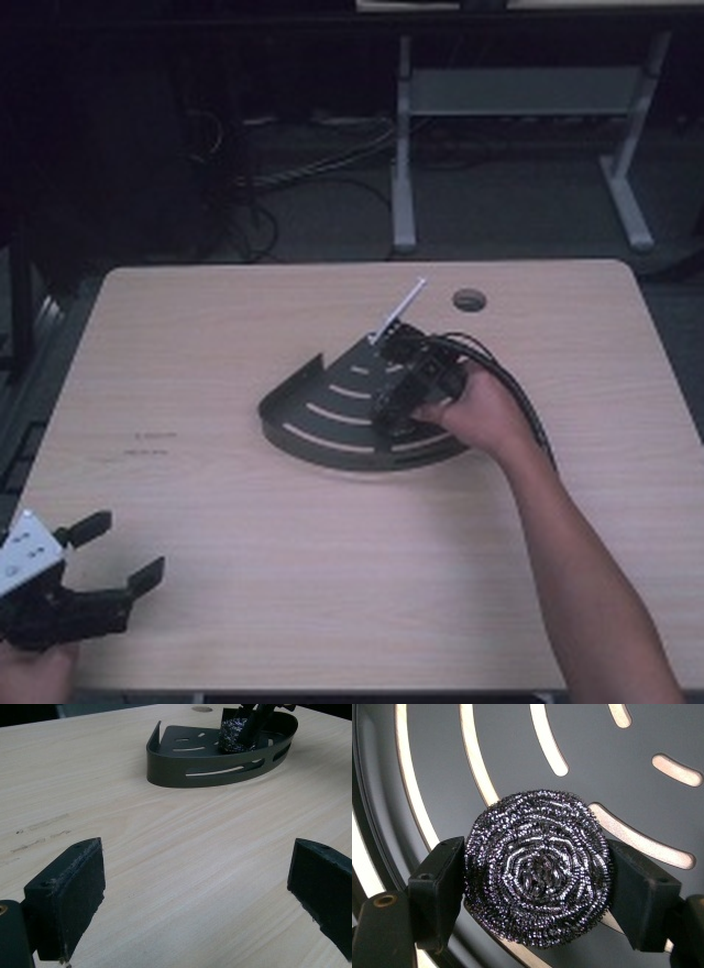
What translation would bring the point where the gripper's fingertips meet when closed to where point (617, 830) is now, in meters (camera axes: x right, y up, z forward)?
(0.046, 0.011, 0.011)

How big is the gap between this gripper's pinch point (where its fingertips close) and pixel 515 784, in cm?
4.0

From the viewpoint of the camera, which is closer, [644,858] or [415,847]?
[644,858]

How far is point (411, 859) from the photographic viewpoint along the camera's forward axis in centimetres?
12.8

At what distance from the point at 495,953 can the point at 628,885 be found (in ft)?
0.268

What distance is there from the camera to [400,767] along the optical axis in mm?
133

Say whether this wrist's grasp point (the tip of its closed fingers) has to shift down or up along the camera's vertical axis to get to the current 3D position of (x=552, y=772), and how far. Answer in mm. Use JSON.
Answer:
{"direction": "up", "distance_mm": 42}

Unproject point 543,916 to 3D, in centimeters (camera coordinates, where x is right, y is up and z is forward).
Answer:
(0.4, -2.3, 6.8)

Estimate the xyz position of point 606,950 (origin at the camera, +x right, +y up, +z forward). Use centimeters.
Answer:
(3.8, -5.6, 12.0)

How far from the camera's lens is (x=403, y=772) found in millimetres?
133

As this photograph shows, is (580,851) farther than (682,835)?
No

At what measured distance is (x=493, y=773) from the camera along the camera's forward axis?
13.0 centimetres

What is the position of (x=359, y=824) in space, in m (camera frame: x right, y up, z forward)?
(-0.099, 0.007, 0.131)

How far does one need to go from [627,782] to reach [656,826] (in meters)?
0.026

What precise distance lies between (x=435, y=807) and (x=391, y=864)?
0.131ft

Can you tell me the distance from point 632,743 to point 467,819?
0.094m

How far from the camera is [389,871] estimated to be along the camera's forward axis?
128 mm

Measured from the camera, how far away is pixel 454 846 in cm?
8.4

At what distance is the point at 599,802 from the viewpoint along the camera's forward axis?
12.6 centimetres

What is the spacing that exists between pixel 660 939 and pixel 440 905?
62 mm

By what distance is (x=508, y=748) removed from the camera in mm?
131

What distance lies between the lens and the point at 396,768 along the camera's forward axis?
0.133 metres

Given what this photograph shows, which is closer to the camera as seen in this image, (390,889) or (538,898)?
(538,898)

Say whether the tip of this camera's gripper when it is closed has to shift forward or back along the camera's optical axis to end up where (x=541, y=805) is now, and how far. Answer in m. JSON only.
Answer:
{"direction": "back", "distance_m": 0.040}

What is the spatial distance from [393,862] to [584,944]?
0.111 metres
